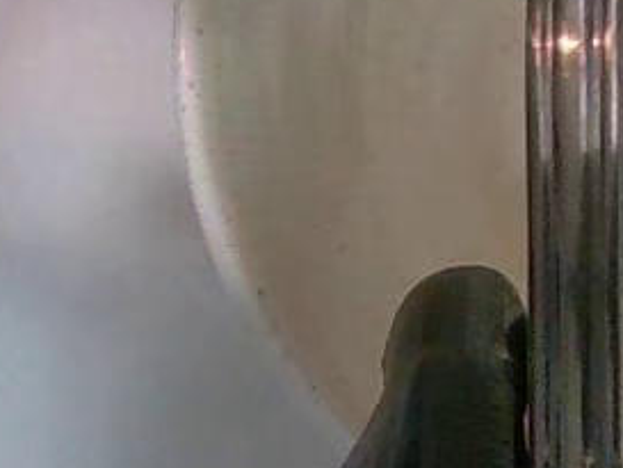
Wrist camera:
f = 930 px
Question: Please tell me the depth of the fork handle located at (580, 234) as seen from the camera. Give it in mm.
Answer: Around 64 mm

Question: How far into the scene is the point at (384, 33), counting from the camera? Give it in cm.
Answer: Around 13.7 cm

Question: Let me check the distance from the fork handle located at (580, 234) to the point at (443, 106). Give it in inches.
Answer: Around 3.1 in

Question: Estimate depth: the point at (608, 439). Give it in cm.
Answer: Around 6.2 cm

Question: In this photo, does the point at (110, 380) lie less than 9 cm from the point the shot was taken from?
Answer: No

